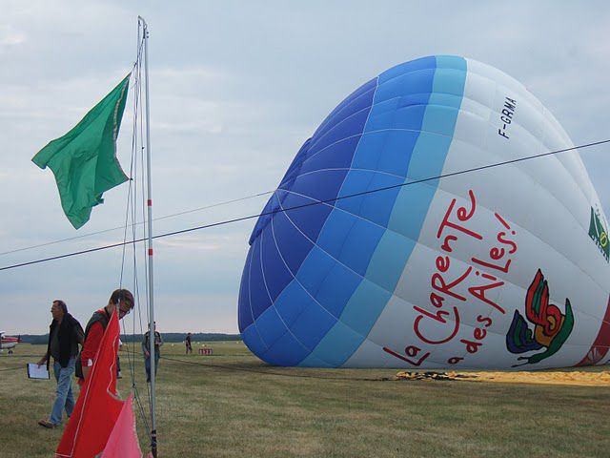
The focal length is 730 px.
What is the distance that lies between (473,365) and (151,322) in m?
9.48

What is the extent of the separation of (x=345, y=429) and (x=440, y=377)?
20.3 ft

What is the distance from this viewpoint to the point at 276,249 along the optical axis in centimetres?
1560

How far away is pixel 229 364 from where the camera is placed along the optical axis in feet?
65.1

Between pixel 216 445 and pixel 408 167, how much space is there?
27.0ft

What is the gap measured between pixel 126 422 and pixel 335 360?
9316 mm

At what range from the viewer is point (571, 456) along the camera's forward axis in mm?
7031

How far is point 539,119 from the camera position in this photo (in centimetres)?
1568

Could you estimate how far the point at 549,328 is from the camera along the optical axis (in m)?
14.5

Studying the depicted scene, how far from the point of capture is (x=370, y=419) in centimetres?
923

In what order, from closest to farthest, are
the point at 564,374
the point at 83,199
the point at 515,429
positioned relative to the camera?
1. the point at 83,199
2. the point at 515,429
3. the point at 564,374

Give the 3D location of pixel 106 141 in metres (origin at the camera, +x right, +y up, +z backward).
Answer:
(-1.92, 0.84, -7.01)

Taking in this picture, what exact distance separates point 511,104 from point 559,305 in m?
4.31

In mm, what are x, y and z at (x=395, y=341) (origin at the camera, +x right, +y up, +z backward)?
(1764, -2194, -14203)

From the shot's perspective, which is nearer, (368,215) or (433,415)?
(433,415)

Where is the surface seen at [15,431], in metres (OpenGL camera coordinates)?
(-3.17, -2.22, -7.95)

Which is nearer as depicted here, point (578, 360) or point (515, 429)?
point (515, 429)

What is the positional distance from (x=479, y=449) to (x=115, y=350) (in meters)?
3.76

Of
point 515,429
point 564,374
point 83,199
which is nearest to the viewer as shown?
point 83,199

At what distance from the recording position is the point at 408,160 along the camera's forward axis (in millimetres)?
14297

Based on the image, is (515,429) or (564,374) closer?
(515,429)

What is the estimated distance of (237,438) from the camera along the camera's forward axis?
304 inches

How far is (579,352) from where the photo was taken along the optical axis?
1530cm
